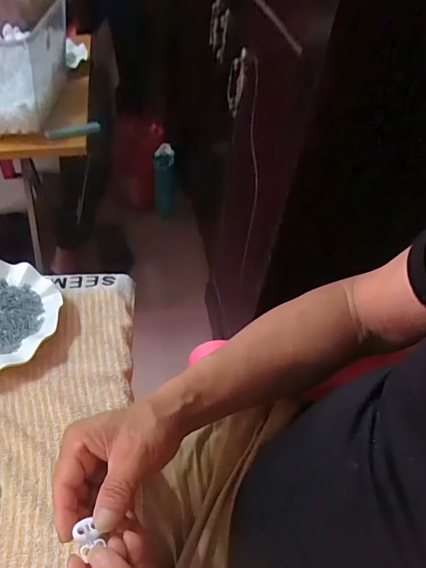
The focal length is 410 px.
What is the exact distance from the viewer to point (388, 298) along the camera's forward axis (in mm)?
395

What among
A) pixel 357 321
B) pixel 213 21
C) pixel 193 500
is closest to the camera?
pixel 193 500

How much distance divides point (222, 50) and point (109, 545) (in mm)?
1158

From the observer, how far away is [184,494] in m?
0.367

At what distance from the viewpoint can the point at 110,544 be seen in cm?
22.8

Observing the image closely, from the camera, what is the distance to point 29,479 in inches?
12.15

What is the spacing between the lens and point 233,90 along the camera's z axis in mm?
881

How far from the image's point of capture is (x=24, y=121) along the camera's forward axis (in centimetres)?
78.9

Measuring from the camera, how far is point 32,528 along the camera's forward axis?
275mm

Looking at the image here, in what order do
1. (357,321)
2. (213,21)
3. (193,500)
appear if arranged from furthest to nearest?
1. (213,21)
2. (357,321)
3. (193,500)

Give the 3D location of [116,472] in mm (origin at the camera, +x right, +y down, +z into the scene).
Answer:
(-66, 133, 254)

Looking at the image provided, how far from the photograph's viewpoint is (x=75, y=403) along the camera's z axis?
37.5 cm

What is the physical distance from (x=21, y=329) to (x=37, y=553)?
251 millimetres

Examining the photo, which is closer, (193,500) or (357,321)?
(193,500)

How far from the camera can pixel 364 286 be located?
434 millimetres

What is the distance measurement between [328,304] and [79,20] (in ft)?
4.240

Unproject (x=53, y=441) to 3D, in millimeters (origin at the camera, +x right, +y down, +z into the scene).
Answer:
(-152, 152, 345)

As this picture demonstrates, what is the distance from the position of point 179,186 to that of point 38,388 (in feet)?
4.053

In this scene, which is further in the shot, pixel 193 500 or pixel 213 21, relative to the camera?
pixel 213 21

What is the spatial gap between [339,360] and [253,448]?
12.3cm

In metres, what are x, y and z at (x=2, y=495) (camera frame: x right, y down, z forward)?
(-0.183, 0.184, 0.293)

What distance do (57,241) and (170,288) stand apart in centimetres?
51.5
